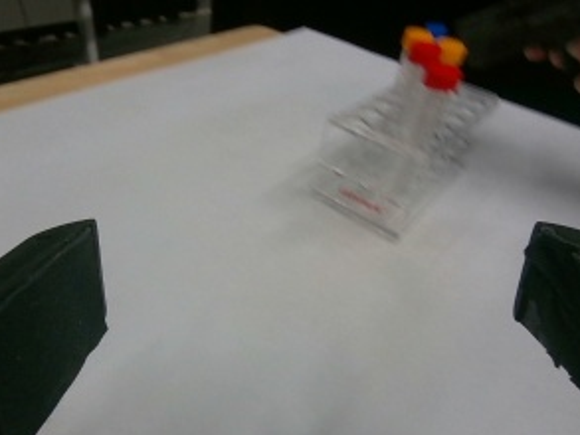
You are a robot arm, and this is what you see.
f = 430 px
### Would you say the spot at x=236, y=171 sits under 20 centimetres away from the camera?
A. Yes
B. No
B

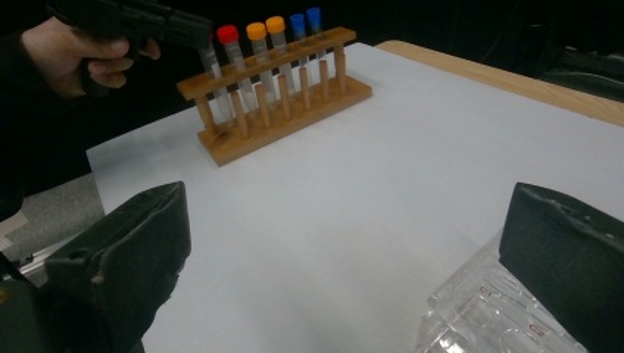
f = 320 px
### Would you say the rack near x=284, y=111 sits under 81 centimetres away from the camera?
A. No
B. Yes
B

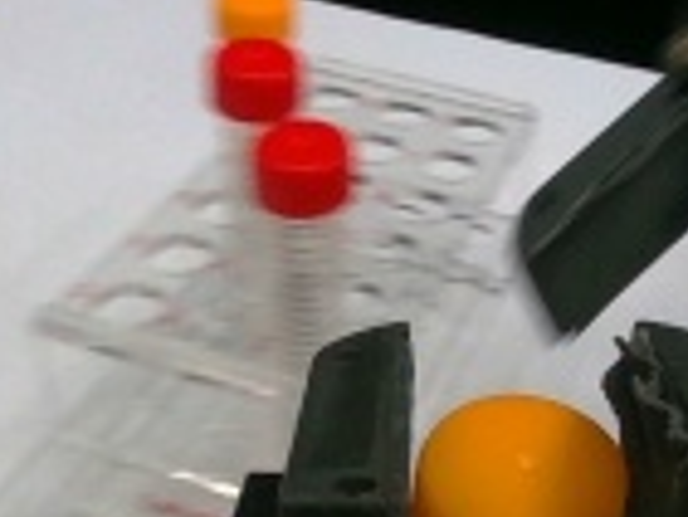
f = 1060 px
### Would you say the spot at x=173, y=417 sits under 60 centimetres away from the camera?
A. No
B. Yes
B

